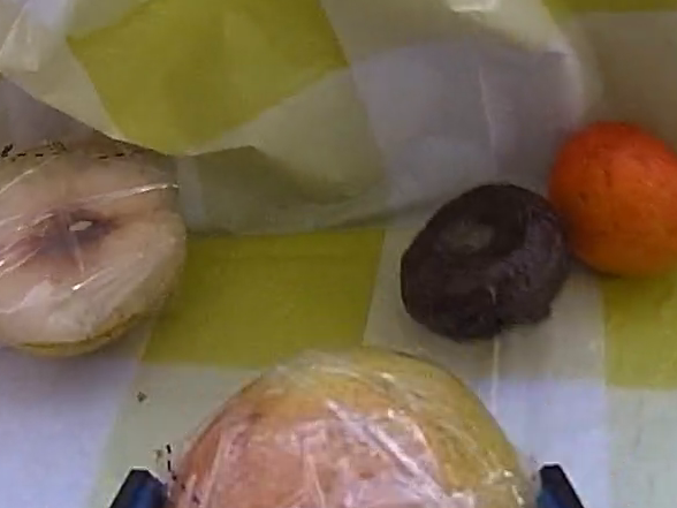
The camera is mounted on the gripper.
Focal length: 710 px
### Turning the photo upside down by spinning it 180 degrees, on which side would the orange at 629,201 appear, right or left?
Left.

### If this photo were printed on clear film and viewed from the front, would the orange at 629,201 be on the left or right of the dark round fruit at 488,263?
Right.

